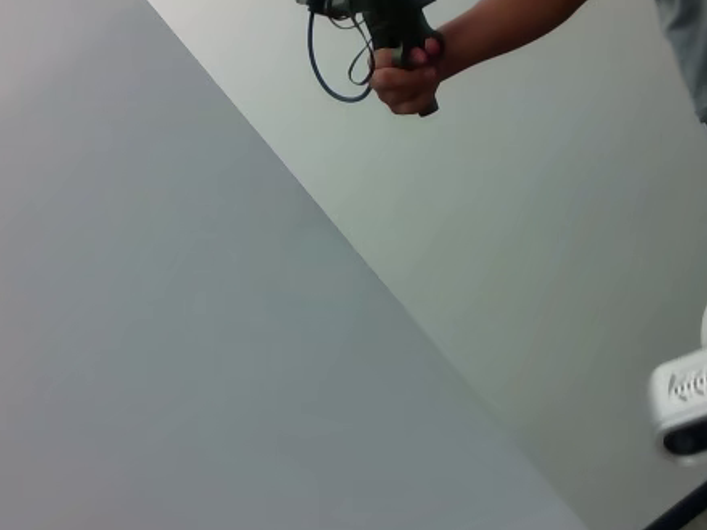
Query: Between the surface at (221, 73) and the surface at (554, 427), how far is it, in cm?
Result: 124
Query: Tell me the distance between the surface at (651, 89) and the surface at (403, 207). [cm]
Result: 66
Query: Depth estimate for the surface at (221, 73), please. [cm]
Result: 237
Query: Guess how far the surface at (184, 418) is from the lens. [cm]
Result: 76
